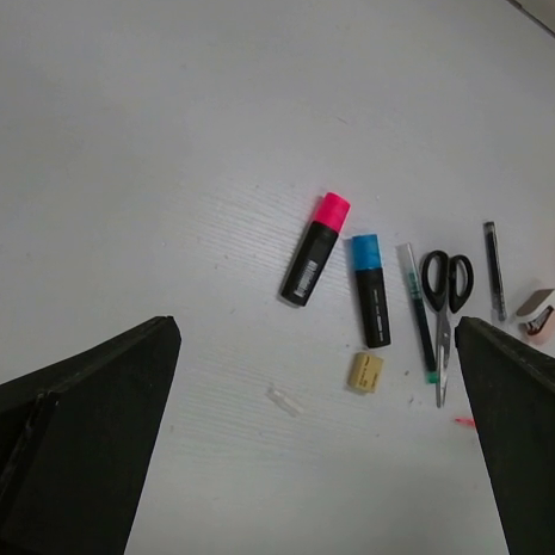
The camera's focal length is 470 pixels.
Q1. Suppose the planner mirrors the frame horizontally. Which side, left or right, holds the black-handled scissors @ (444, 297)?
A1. Left

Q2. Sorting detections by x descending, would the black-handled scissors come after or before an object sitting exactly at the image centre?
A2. Before

